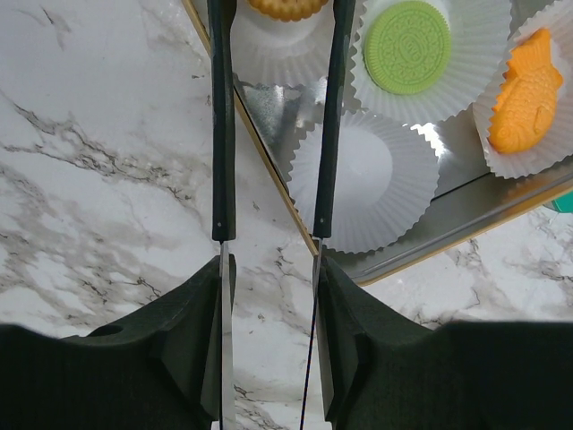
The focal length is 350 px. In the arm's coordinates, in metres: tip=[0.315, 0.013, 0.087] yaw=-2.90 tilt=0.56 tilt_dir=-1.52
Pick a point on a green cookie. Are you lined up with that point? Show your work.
Green cookie: at (407, 47)
Spot straight below the gripper: (264, 211)
Gap right in the picture ~ 0.074 m
Gap up in the picture ~ 0.091 m
Picture right, in the arm's axes = (cos(yaw), sin(yaw)) = (cos(-2.90), sin(-2.90)) = (-0.971, -0.239)
Picture up, in the arm's axes = (-sin(yaw), cos(yaw)) = (0.239, -0.971)
Move = gap right * picture right + gap up * picture up = 0.074 * (-0.971, -0.239) + 0.091 * (0.239, -0.971) = (-0.050, -0.106) m
Target = tip + move = (0.315, 0.013) + (-0.050, -0.106) = (0.265, -0.093) m
Length of the move = sqrt((-0.050)**2 + (-0.106)**2) = 0.117 m
Lined up (within 0.02 m)? 0.117 >= 0.02, so no
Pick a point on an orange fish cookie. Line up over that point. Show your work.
Orange fish cookie: at (526, 90)
Spot straight below the gripper: (264, 211)
Gap right in the picture ~ 0.140 m
Gap up in the picture ~ 0.072 m
Picture right, in the arm's axes = (cos(yaw), sin(yaw)) = (cos(-2.90), sin(-2.90)) = (-0.971, -0.239)
Picture up, in the arm's axes = (-sin(yaw), cos(yaw)) = (0.239, -0.971)
Move = gap right * picture right + gap up * picture up = 0.140 * (-0.971, -0.239) + 0.072 * (0.239, -0.971) = (-0.119, -0.103) m
Target = tip + move = (0.315, 0.013) + (-0.119, -0.103) = (0.196, -0.090) m
Length of the move = sqrt((-0.119)**2 + (-0.103)**2) = 0.157 m
Lined up before the move (within 0.02 m)? 0.157 >= 0.02, so no
